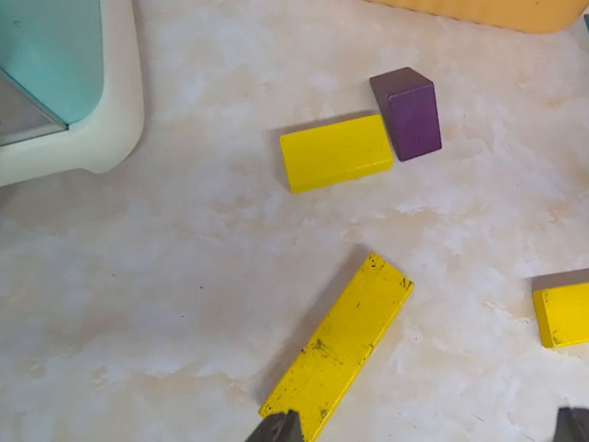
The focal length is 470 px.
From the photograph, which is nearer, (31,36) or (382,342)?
(31,36)

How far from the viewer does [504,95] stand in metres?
0.287

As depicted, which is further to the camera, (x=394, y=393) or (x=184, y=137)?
(x=184, y=137)

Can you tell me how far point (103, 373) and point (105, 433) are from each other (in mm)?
25

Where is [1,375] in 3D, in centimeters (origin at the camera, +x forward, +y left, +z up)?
(27.6, 13.0, -6.6)

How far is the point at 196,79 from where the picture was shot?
30.8cm

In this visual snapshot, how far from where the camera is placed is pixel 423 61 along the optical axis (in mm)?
298

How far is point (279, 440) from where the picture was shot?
0.296 feet

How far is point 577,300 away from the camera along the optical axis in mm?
236

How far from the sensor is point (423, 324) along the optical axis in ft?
0.845

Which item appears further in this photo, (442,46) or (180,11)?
(180,11)

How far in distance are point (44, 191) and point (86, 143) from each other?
48 mm

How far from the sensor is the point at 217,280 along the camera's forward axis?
0.906 feet

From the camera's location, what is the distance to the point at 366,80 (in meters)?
0.298

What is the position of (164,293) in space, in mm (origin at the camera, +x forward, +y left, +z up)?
(278, 62, -33)

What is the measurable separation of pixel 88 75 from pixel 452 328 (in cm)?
21.8

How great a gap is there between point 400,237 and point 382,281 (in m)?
0.032

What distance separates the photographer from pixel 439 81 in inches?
11.54

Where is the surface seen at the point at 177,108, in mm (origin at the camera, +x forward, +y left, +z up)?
(304, 64, 64)

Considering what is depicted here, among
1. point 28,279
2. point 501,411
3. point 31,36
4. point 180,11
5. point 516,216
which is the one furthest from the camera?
point 180,11

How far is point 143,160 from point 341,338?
14.7 centimetres

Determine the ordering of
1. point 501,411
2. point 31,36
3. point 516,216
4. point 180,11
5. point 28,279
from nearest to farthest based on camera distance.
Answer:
point 31,36
point 501,411
point 516,216
point 28,279
point 180,11

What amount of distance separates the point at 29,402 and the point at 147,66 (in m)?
0.174
